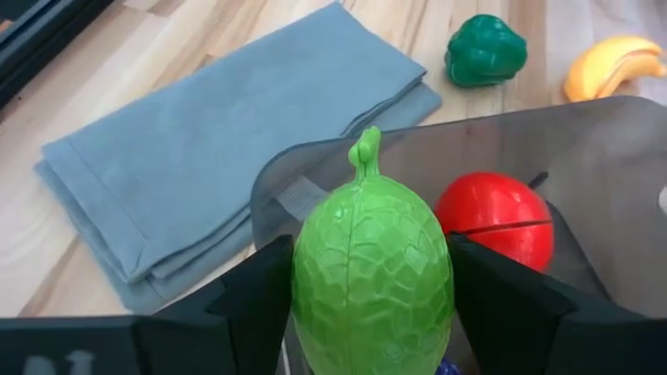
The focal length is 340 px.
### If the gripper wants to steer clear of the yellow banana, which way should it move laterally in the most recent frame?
left

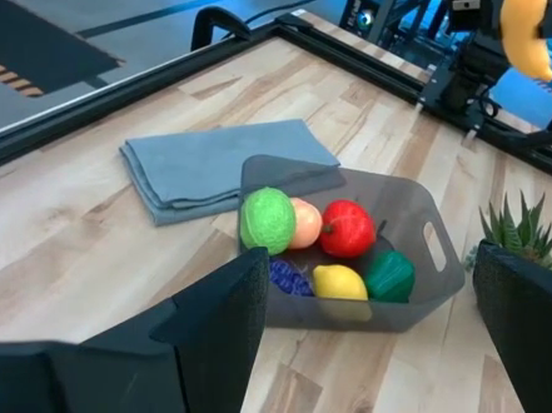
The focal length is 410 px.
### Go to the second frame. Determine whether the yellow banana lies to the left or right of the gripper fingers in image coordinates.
right

